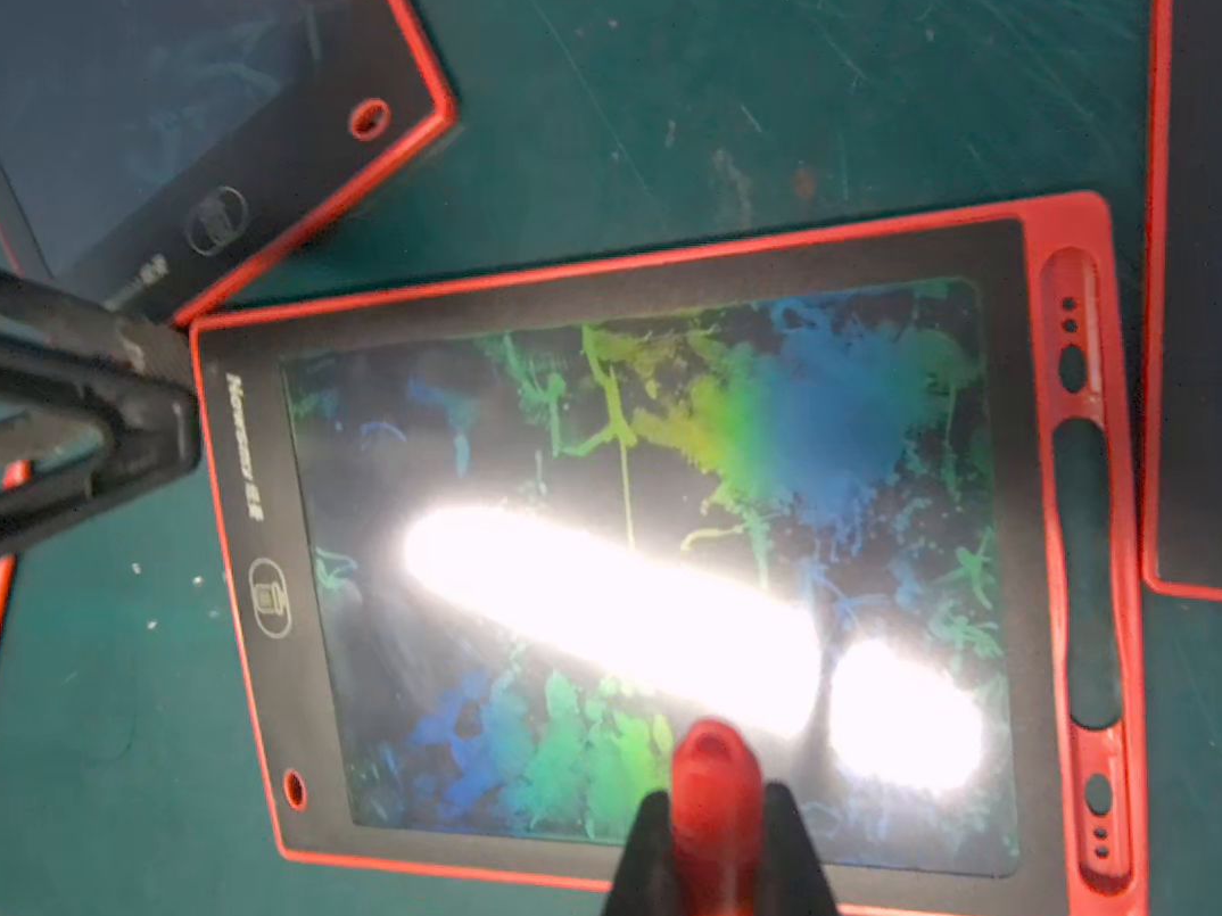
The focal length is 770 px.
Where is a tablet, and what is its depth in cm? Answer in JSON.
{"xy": [740, 481], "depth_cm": 17.4}
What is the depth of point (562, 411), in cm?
18.3
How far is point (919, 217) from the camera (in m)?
0.157
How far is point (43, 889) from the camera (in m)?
0.255
